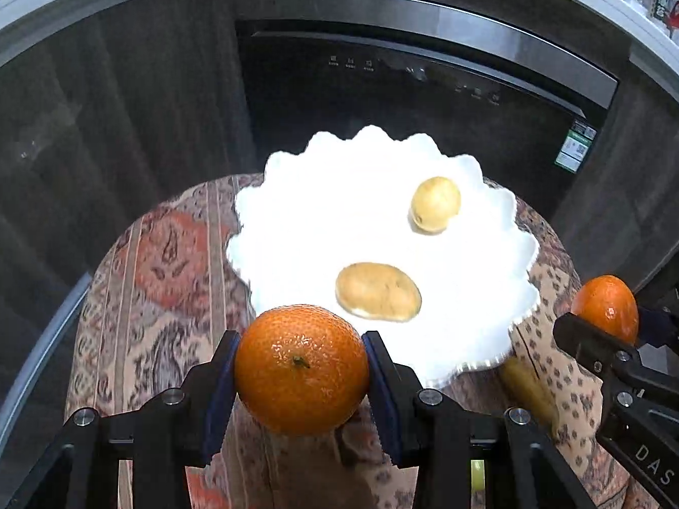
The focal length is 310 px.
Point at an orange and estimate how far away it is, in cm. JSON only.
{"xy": [300, 361], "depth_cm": 8.8}
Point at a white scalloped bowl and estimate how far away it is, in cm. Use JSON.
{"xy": [328, 208], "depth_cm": 33.4}
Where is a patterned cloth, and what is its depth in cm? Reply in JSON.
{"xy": [274, 503], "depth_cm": 18.3}
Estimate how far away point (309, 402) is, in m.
0.08
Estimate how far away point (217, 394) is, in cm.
8.0
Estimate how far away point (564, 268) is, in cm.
28.6
